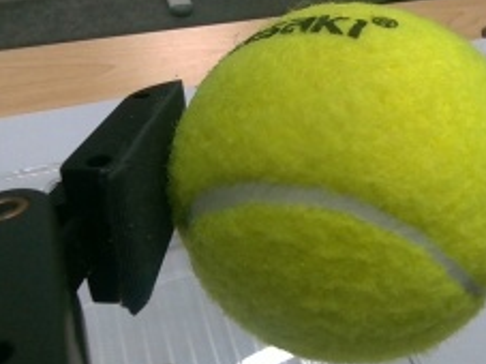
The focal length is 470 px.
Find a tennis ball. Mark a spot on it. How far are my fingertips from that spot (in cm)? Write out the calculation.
Where the fingertips would meet: at (333, 134), depth: about 10.8 cm
Tennis ball: at (352, 163), depth: about 7.0 cm
Ahead = object depth - fingertip depth = 7.0 - 10.8 = -3.8 cm
Right of the fingertips: about 0.1 cm
Down from the fingertips: about 0.6 cm
Distance = sqrt(ahead^2 + right^2 + down^2) = sqrt((-3.8)^2 + 0.1^2 + 0.6^2) = 3.8 cm
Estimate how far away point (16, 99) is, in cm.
35.2
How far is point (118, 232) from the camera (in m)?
0.078
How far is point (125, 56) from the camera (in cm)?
40.0
